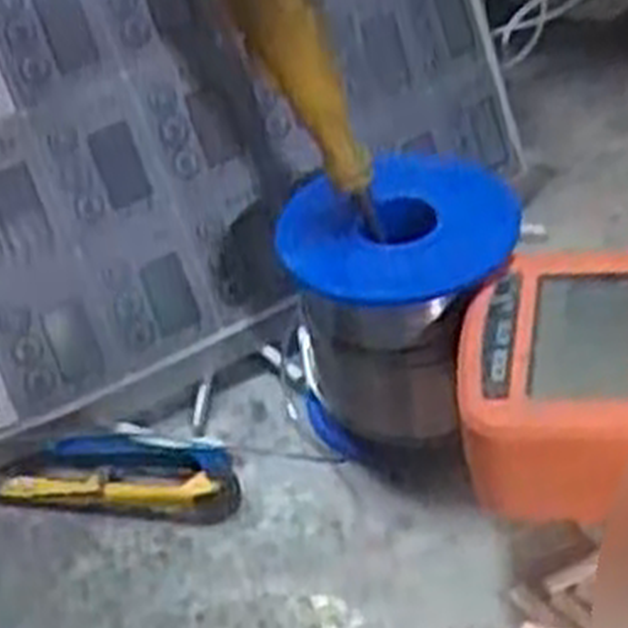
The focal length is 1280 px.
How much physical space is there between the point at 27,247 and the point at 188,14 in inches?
3.19

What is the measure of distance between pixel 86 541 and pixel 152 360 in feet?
0.193

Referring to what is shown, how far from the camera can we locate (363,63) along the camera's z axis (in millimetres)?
405

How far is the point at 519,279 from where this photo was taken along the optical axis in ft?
1.071

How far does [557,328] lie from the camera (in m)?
0.313

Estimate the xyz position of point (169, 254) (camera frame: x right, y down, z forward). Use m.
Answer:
(-0.043, -0.018, 0.384)

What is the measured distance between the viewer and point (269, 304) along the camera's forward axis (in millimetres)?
396

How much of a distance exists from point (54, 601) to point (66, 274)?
0.300 ft

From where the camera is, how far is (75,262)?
1.217 feet

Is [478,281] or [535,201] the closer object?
[478,281]

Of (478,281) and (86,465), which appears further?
(86,465)

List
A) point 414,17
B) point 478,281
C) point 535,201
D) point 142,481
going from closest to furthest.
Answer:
point 478,281, point 142,481, point 414,17, point 535,201

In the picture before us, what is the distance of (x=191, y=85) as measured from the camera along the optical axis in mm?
375

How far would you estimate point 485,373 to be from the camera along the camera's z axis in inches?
11.96

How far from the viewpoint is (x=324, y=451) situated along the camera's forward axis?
1.214 ft

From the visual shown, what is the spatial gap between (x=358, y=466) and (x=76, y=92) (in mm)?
133

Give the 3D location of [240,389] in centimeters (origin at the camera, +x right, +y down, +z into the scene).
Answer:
(-2.3, 2.3, 39.6)

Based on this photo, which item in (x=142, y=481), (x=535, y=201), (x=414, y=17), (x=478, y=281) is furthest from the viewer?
(x=535, y=201)

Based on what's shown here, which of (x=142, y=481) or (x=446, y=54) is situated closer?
(x=142, y=481)

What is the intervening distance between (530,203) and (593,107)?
0.225ft

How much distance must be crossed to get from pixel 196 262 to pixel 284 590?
10.7cm

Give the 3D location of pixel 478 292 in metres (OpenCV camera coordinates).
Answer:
(0.042, -0.005, 0.326)

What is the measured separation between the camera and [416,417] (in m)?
0.357
